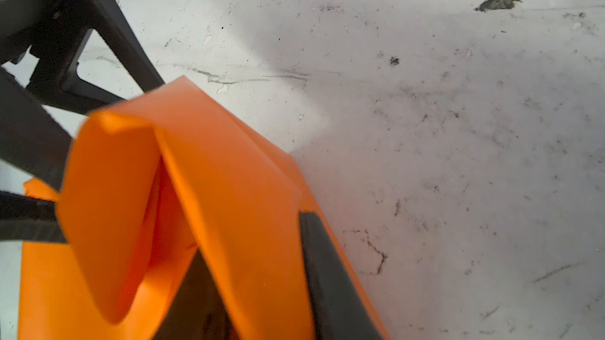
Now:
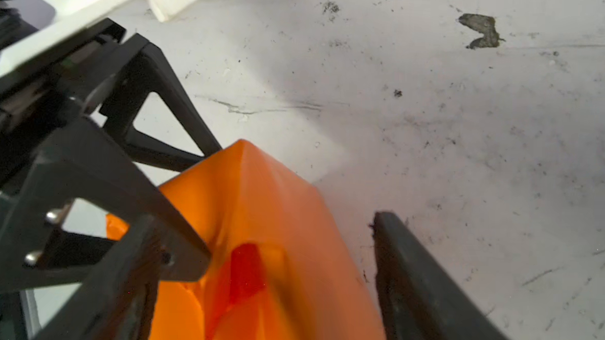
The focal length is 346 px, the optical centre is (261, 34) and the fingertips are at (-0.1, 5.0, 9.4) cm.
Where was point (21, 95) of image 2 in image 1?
out of view
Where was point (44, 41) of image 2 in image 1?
out of view
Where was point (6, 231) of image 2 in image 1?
out of view
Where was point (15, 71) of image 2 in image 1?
out of view
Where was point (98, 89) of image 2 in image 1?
out of view
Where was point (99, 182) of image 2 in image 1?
out of view
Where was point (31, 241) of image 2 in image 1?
out of view
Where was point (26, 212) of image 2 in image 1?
out of view
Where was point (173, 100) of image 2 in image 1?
[115, 40]
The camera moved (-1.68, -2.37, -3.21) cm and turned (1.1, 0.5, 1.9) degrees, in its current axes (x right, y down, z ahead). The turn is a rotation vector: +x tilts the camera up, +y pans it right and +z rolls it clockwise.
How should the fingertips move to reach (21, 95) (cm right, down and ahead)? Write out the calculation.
In image 1: out of view, so can't triangulate
Estimated depth ≈ 12.6 cm
Right of the camera = (x - centre x) * depth / focal length = (21 - 261) * 12.6 / 346 = -8.7 cm
Down from the camera = (y - centre y) * depth / focal length = (95 - 34) * 12.6 / 346 = 2.2 cm
Offset = (right, down, depth) - fingertips = (-8.7, 2.2, 12.6) - (-0.1, 5.0, 9.4) = (-8.6, -2.8, 3.2) cm
Would closing now pinch that exact spot? no
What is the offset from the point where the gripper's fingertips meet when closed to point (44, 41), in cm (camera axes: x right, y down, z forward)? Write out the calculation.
In image 1: out of view, so can't triangulate
Estimated depth ≈ 12.6 cm
Right of the camera = (x - centre x) * depth / focal length = (44 - 261) * 12.6 / 346 = -7.9 cm
Down from the camera = (y - centre y) * depth / focal length = (41 - 34) * 12.6 / 346 = 0.3 cm
Offset = (right, down, depth) - fingertips = (-7.9, 0.3, 12.6) - (-0.1, 5.0, 9.4) = (-7.8, -4.7, 3.2) cm
Would closing now pinch that exact spot? no
